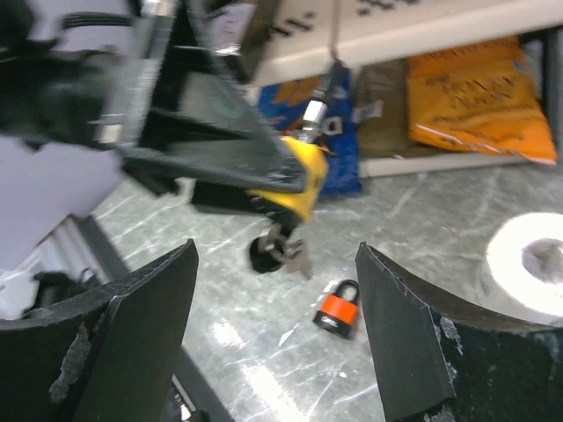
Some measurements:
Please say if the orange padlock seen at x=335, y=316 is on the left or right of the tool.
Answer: right
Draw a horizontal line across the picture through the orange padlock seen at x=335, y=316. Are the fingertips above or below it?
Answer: above
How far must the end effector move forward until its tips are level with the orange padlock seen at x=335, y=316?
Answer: 8.9 cm
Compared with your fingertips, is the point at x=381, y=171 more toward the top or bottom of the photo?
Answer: top
